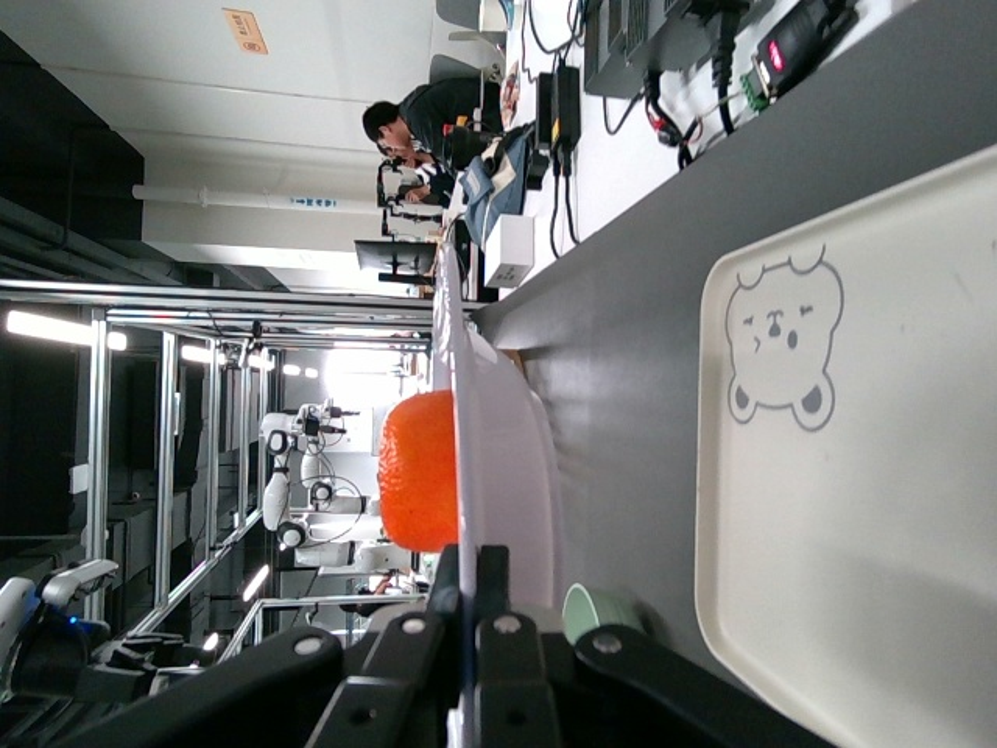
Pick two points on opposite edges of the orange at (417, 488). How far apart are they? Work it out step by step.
Physical span ≈ 5.9 cm
Opposite edges: (414, 395), (419, 551)
Span in pixels = √((419 − 414)² + (551 − 395)²) = 156 px
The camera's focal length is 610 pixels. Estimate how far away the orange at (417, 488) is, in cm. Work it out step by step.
Depth = focal length × physical span / span in pixels = 610 × 5.9 / 156 = 23.1 cm
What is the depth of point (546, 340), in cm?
95.5
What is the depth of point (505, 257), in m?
1.117
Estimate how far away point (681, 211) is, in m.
0.505
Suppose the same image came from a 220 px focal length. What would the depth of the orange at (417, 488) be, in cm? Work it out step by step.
Depth = focal length × physical span / span in pixels = 220 × 5.9 / 156 = 8.3 cm
